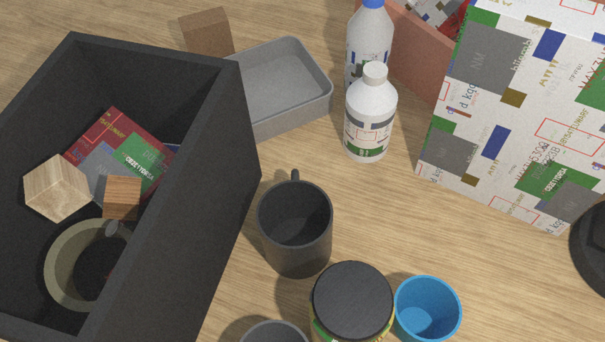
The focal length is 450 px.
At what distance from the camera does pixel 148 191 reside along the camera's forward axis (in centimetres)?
45.4

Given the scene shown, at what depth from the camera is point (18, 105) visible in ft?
1.434

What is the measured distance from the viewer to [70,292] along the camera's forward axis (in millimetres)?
470

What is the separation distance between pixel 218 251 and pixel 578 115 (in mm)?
406

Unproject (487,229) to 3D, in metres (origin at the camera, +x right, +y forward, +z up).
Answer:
(0.243, 0.584, -0.077)

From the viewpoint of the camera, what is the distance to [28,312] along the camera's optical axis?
1.672ft

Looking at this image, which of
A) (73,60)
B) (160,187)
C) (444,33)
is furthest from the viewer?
(444,33)

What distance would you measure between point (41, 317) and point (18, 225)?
135mm

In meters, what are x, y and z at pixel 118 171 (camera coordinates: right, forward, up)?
(-0.191, 0.463, 0.000)

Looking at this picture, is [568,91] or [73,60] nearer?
[568,91]

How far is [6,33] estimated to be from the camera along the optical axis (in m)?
0.838

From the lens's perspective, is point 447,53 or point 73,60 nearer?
point 73,60

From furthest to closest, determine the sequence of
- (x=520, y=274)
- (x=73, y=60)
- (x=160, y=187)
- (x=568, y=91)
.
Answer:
1. (x=520, y=274)
2. (x=73, y=60)
3. (x=568, y=91)
4. (x=160, y=187)

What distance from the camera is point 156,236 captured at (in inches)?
14.55

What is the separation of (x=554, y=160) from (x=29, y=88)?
1.817ft

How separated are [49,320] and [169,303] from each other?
0.218 m

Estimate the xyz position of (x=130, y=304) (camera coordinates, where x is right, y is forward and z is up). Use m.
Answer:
(-0.136, 0.351, -0.106)

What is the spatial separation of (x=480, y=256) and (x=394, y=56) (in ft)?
1.094

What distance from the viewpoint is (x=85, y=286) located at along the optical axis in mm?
559

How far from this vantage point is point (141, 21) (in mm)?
843

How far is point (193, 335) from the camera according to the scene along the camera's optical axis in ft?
1.672

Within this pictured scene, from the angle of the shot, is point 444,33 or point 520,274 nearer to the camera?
point 520,274

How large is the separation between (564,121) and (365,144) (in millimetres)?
243
